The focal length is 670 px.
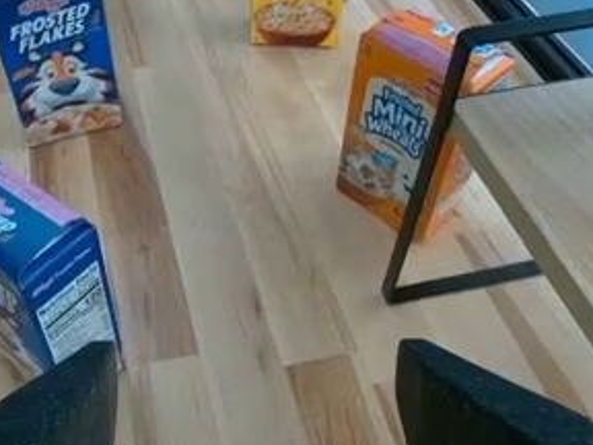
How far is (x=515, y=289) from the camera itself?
427mm

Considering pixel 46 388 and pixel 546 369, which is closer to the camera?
pixel 46 388

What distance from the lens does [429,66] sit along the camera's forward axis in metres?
0.365

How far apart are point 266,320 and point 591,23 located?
0.220m

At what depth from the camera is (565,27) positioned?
0.287 m

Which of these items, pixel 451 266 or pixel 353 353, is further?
pixel 451 266

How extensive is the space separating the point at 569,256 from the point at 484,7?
44.3cm

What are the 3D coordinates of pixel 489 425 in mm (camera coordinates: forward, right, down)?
(80, 22, 23)

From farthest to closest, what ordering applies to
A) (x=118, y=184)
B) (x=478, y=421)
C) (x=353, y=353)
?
(x=118, y=184), (x=353, y=353), (x=478, y=421)

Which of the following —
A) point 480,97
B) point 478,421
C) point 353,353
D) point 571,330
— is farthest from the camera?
point 571,330

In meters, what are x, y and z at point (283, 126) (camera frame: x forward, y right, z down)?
(0.514, -0.012, -0.072)

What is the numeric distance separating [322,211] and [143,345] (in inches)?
6.05

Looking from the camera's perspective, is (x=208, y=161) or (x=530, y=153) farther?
(x=208, y=161)

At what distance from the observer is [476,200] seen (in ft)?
1.557

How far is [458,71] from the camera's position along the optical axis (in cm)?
28.9

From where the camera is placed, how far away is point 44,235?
265 mm

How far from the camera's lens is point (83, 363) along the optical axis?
91 millimetres

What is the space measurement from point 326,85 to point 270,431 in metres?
0.300

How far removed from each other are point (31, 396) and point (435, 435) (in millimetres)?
54

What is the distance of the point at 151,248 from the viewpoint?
425mm

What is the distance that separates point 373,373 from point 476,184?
173 millimetres

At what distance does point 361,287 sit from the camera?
418 mm

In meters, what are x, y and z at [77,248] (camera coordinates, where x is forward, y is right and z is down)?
(0.273, -0.093, 0.011)
